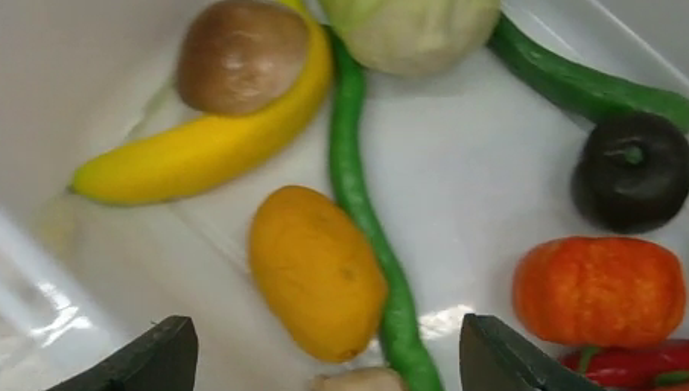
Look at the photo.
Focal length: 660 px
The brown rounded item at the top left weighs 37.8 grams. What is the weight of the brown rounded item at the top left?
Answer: 37.8 grams
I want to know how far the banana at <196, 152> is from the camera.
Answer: About 336 mm from the camera.
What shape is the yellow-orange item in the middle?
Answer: Oval
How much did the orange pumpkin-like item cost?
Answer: Can't tell from the photo
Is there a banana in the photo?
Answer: Yes, there is a banana.
